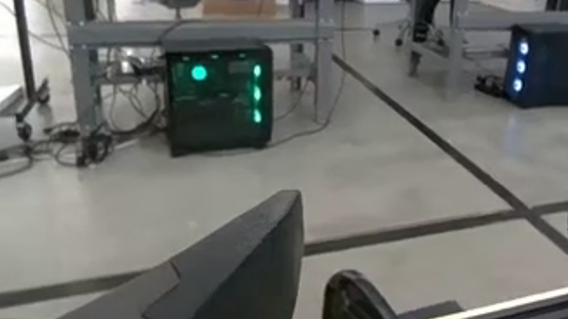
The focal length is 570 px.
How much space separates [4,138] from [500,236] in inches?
88.35

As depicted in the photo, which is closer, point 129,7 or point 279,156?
point 279,156

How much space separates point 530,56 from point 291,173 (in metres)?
1.646

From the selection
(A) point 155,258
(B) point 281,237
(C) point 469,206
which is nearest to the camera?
(B) point 281,237

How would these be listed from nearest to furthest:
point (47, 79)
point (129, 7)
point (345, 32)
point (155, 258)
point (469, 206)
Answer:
point (155, 258), point (469, 206), point (129, 7), point (47, 79), point (345, 32)

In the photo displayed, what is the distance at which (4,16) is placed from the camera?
4706 millimetres

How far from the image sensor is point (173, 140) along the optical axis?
8.624 feet

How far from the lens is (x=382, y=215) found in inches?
83.33

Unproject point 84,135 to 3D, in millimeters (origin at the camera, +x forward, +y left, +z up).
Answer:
(2679, 865, 115)

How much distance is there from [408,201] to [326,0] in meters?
1.176

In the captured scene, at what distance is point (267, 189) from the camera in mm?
2330

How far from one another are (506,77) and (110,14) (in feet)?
7.331

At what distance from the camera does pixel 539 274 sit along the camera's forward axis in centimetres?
174.2

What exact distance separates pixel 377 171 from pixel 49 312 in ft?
4.338

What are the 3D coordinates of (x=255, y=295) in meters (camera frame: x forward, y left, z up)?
(0.082, 0.004, -0.019)

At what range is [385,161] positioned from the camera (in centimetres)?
254.0

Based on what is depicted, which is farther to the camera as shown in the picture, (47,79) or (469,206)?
(47,79)

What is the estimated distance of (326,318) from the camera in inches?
14.26

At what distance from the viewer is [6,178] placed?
2.463 meters

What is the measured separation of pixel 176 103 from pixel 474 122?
5.100 feet

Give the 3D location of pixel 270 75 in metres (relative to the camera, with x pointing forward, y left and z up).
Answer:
(2.619, 0.052, 0.385)

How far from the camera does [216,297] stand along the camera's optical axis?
0.070 metres

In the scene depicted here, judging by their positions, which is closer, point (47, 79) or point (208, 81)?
point (208, 81)
